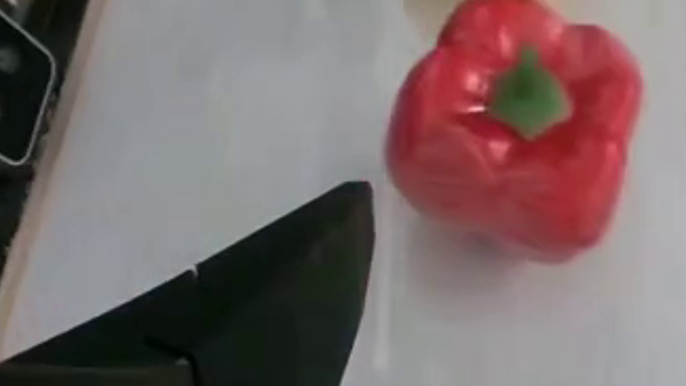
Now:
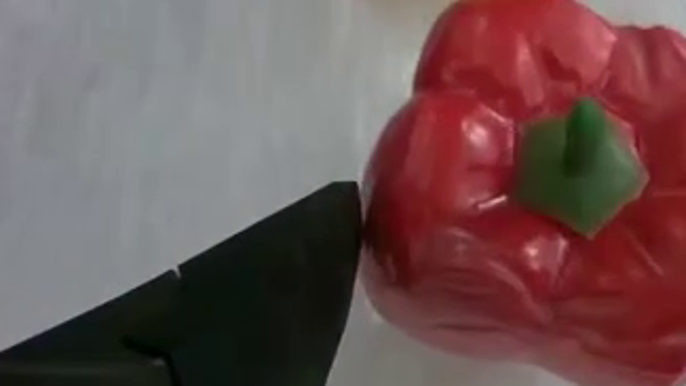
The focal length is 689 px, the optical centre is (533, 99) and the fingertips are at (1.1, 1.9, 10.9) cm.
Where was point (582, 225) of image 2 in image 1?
[524, 130]
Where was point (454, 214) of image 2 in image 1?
[447, 112]
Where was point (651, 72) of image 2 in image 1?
[584, 52]
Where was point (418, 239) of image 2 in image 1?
[422, 125]
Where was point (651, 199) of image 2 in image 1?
[572, 125]
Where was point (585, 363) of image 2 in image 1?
[522, 223]
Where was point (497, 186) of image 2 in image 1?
[475, 100]
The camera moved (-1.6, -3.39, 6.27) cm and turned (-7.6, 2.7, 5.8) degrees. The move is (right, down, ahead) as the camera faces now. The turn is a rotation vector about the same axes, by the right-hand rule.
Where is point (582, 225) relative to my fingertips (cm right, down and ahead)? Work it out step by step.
Match in image 1: (524, 130)
Lens distortion: small
With the camera's turn undone = (524, 130) rotated by (7.6, -2.7, -5.8) degrees = (490, 41)
Parallax in y = 41 - 225 = -184 px
Pixels from centre = 41 - 99 = -58 px
Depth = (focal length * move down - pixels from centre * move ahead) / parallax = (689 * (-3.39) - (-58) * 6.27) / (-184) = (-2335.71 - (-363.66)) / (-184) = -1972.05 / (-184) = 10.7 cm
Right of the camera = (x - centre x) * depth / focal length = (582 - 533) * 10.7 / 689 = 0.8 cm
Down from the camera = (y - centre y) * depth / focal length = (225 - 99) * 10.7 / 689 = 2.0 cm
Offset = (right, down, depth) - fingertips = (0.8, 2.0, 10.7) - (1.1, 1.9, 10.9) = (-0.3, 0.1, -0.2) cm
Between the fingers? yes
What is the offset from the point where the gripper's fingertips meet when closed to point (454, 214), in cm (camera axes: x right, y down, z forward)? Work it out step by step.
Match in image 1: (447, 112)
Lens distortion: small
With the camera's turn undone = (447, 112) rotated by (7.6, -2.7, -5.8) degrees = (410, 31)
Parallax in y = 31 - 214 = -183 px
Pixels from centre = 31 - 99 = -68 px
Depth = (focal length * move down - pixels from centre * move ahead) / parallax = (689 * (-3.39) - (-68) * 6.27) / (-183) = (-2335.71 - (-426.36)) / (-183) = -1909.35 / (-183) = 10.4 cm
Right of the camera = (x - centre x) * depth / focal length = (454 - 533) * 10.4 / 689 = -1.2 cm
Down from the camera = (y - centre y) * depth / focal length = (214 - 99) * 10.4 / 689 = 1.7 cm
Offset = (right, down, depth) - fingertips = (-1.2, 1.7, 10.4) - (1.1, 1.9, 10.9) = (-2.3, -0.2, -0.5) cm
Between the fingers? maybe
